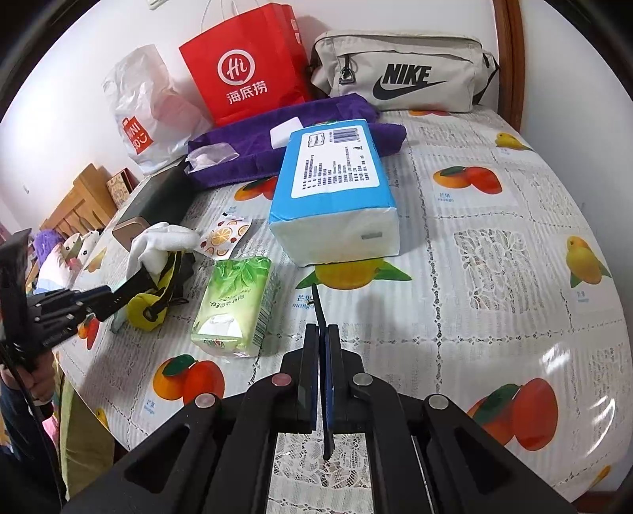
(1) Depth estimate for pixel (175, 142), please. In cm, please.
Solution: 43.3cm
